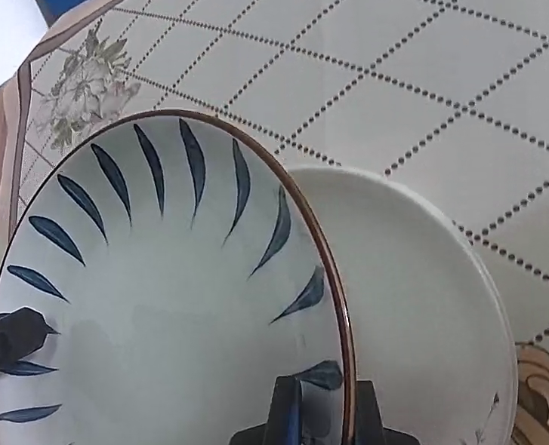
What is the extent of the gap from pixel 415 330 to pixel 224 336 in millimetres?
88

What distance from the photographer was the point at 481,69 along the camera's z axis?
21.7 centimetres

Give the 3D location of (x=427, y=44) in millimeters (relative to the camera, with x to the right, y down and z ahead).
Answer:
(82, -100, 235)

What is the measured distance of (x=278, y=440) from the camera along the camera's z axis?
0.280ft

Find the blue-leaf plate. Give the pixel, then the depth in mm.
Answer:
(166, 305), 158 mm

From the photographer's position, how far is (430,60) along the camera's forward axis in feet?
0.765

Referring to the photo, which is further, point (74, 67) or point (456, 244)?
point (74, 67)

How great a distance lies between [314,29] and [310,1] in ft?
0.082

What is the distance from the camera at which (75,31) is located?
460 millimetres

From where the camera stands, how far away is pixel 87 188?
167mm

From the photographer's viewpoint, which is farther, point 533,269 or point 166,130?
point 533,269

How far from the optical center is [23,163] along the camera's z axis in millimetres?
481

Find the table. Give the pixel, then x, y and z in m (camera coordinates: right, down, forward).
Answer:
(399, 11), at (0.070, -0.125, 0.247)

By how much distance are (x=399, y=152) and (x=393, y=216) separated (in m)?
0.060

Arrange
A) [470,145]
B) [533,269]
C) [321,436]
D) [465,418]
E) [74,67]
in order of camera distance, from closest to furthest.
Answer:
[321,436]
[465,418]
[533,269]
[470,145]
[74,67]

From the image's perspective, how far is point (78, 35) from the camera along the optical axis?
45.4cm

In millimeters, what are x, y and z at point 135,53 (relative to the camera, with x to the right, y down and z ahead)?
(-124, -150, 382)

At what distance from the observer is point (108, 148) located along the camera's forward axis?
0.513 ft

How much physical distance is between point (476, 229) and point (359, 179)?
0.064m

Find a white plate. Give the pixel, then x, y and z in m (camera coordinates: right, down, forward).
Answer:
(415, 290), at (0.058, 0.027, 0.185)
